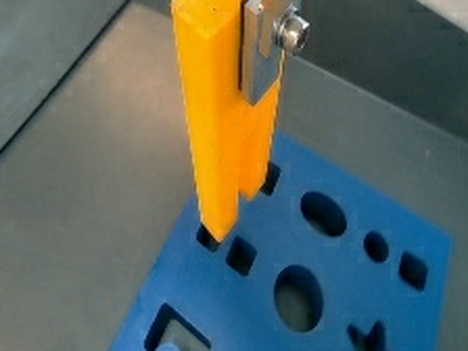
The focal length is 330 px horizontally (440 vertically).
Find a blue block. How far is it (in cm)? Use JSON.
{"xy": [368, 272], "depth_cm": 28.8}
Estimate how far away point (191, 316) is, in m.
0.278
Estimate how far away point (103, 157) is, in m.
0.407
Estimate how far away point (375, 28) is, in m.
0.397
